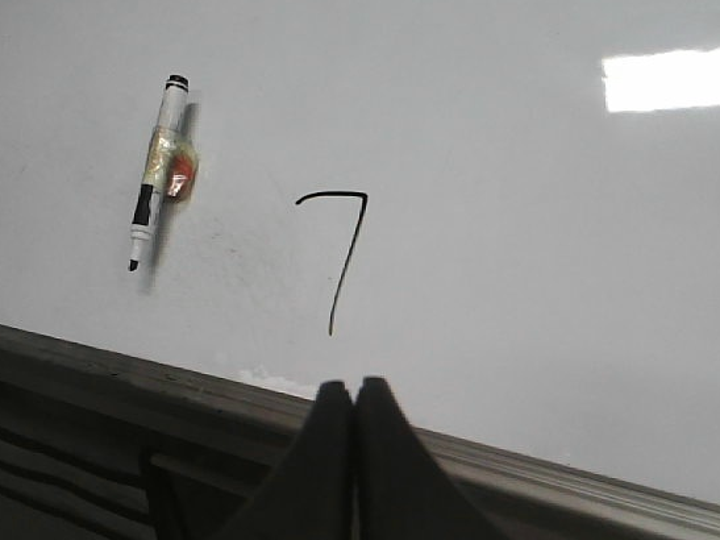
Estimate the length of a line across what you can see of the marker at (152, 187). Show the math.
Physical size ≈ 13.4 cm
Edges: (134, 270), (178, 77)
Apparent size = sqrt((178 - 134)^2 + (270 - 77)^2) = 198 px
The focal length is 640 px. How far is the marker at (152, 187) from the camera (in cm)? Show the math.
Distance from the camera = focal length * physical size / apparent size = 640 * 13.4 / 198 = 43.3 cm
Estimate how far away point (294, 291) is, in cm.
37.8
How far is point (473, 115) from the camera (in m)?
0.351
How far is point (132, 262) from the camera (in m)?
0.419
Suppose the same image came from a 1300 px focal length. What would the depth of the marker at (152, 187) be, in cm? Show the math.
Distance from the camera = focal length * physical size / apparent size = 1300 * 13.4 / 198 = 88.0 cm
